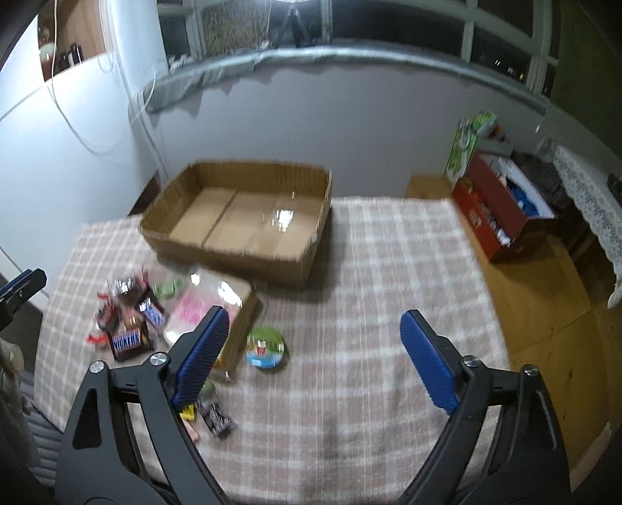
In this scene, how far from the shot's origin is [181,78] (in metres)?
0.502

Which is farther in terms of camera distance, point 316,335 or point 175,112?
point 175,112

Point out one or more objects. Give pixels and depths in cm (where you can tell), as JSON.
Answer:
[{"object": "lace-covered table", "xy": [591, 202]}, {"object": "wrapped bread pack", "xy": [207, 303]}, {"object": "small round cup", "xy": [266, 346], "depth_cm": 22.5}, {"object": "green carton", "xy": [464, 143], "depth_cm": 63.0}, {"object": "red open box", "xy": [501, 209], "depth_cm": 51.5}, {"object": "empty cardboard box", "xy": [241, 217], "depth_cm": 35.9}]

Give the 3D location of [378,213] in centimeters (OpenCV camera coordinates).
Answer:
(10.1, -4.9, 35.5)

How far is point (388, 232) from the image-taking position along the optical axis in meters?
0.332

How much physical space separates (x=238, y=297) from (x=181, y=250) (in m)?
0.105

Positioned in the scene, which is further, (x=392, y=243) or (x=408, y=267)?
(x=392, y=243)

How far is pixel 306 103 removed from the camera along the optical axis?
61.3 cm

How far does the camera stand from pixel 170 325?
0.220 metres

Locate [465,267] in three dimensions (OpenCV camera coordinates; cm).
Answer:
(21.4, 3.1, 28.3)

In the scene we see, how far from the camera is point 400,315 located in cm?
25.4

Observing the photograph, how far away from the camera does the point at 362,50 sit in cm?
52.5

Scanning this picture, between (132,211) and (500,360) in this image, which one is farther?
(132,211)

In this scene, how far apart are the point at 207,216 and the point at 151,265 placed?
0.122 m

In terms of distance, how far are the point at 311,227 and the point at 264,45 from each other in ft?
3.069

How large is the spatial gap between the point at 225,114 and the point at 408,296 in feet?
2.295

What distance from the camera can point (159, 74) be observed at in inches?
24.08

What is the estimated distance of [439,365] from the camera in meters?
0.069
